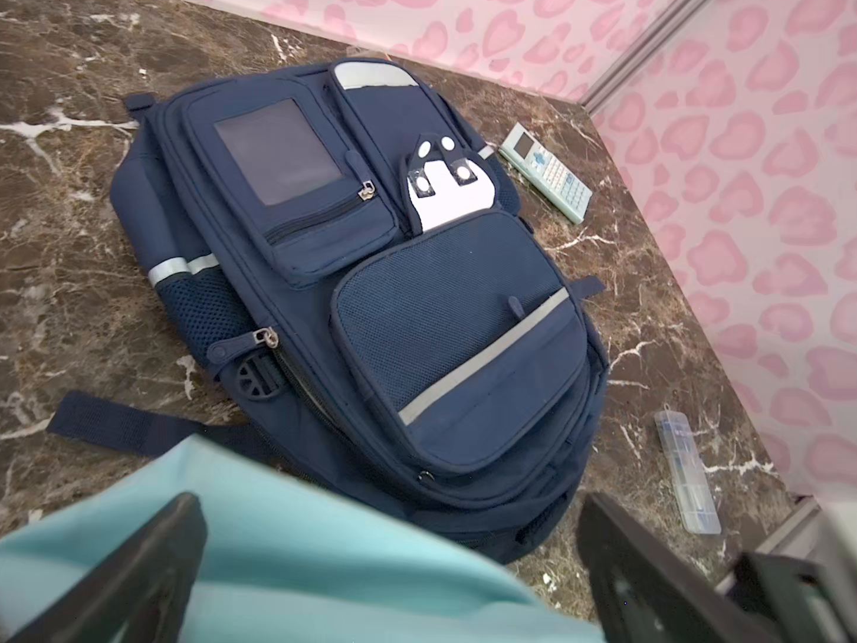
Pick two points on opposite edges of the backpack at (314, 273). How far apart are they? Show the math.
Physical size ≈ 41.6 cm
Edge pixels: (119, 216), (605, 359)
Size in the image = √((605 − 119)² + (359 − 216)²) = 507 px
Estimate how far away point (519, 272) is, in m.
0.365
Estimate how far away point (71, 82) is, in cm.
34.1
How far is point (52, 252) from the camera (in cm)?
28.3
